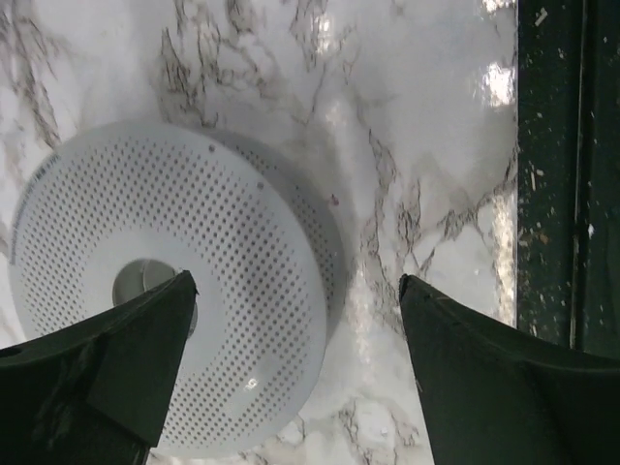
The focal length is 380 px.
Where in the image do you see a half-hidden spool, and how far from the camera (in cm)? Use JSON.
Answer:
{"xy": [145, 223], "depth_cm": 20.0}

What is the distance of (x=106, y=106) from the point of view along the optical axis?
0.264m

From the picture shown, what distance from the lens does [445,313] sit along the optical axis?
0.103m

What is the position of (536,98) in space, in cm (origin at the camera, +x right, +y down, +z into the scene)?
(12.4, -7.7, 20.8)

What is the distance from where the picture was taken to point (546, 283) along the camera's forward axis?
0.225 meters

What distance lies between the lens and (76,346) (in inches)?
3.12

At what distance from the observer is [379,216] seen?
0.238m

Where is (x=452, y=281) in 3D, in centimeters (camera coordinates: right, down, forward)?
(8.8, 2.8, 23.7)

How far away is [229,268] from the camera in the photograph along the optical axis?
194 mm

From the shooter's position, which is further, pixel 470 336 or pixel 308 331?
pixel 308 331

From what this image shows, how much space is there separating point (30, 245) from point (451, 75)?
0.263 meters

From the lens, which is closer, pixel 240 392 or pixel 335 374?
pixel 240 392

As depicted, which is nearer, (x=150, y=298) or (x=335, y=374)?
(x=150, y=298)

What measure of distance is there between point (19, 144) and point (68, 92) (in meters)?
0.062

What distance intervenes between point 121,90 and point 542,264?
0.295 metres

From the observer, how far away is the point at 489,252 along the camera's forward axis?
0.228 meters

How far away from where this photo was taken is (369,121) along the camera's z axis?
0.746 feet

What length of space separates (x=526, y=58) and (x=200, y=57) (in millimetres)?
193
